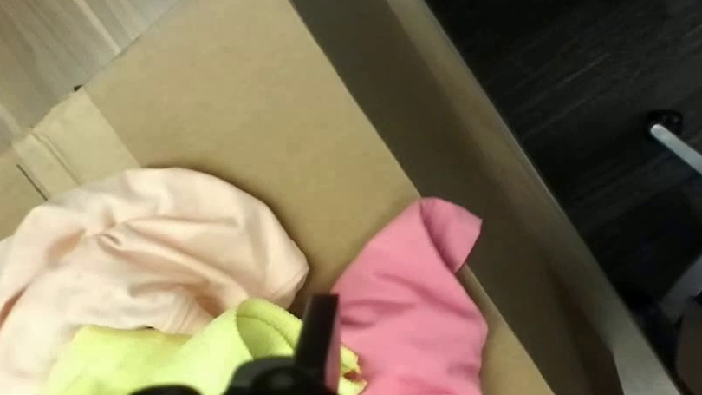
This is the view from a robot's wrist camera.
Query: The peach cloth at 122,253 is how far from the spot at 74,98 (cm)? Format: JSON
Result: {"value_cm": 11}
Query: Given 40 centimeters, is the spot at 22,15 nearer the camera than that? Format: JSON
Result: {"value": false}
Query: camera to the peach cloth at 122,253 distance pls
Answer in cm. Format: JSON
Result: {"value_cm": 36}
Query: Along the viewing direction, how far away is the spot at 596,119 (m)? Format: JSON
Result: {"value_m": 1.25}
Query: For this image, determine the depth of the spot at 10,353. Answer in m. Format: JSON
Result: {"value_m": 0.37}
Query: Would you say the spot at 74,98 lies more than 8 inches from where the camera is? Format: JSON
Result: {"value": true}
